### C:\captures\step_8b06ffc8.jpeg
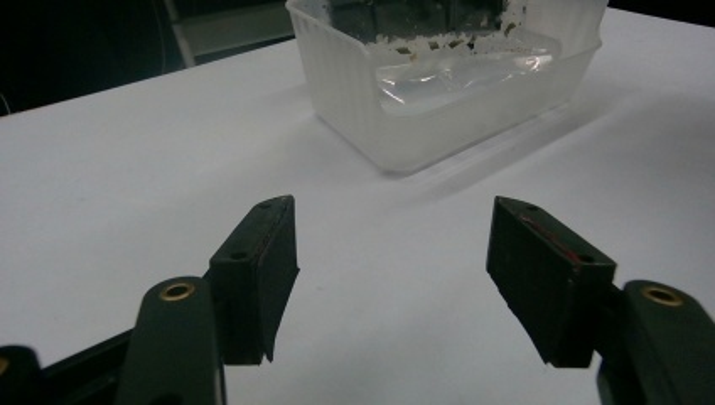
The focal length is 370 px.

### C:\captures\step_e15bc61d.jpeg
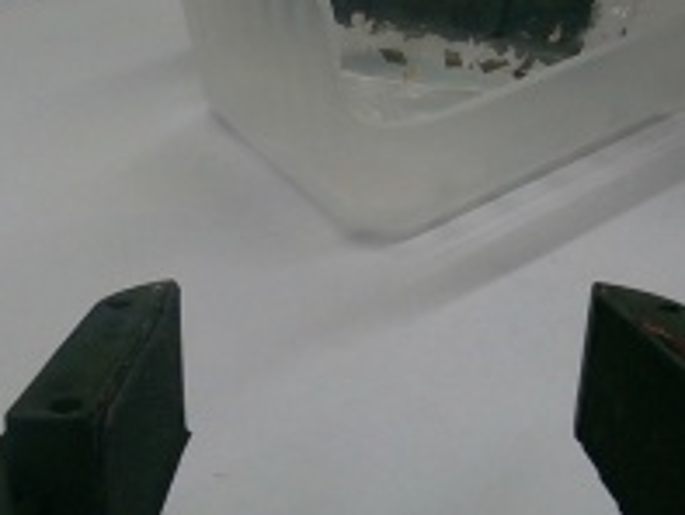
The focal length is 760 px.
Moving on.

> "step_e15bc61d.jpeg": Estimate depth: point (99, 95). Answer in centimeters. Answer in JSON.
{"answer_cm": 33.5}
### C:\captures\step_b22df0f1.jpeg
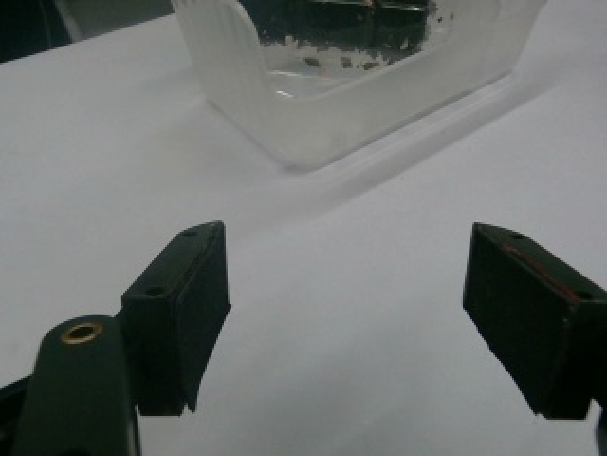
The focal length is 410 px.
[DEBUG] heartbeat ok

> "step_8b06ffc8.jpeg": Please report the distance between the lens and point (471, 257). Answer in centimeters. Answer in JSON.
{"answer_cm": 20.7}
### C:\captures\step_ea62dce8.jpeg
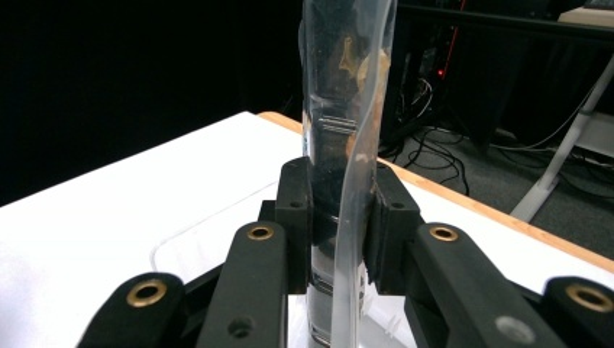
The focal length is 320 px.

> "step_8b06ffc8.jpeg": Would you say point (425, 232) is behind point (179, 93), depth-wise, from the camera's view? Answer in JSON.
{"answer": false}
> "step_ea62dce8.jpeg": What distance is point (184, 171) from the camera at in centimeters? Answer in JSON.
{"answer_cm": 41.2}
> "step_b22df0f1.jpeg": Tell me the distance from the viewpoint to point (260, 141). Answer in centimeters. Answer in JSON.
{"answer_cm": 24.7}
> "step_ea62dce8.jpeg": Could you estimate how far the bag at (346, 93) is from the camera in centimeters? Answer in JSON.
{"answer_cm": 7.5}
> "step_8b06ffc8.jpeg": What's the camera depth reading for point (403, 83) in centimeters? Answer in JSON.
{"answer_cm": 36.3}
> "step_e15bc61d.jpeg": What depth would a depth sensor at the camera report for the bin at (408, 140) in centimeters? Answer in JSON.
{"answer_cm": 23.0}
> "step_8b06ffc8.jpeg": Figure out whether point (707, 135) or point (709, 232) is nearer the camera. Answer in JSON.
{"answer": "point (709, 232)"}
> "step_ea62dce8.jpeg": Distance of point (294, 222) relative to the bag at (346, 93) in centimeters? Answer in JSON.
{"answer_cm": 3.4}
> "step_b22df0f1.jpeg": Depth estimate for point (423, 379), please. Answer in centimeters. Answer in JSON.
{"answer_cm": 15.5}
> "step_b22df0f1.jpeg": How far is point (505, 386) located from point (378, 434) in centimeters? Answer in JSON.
{"answer_cm": 5.2}
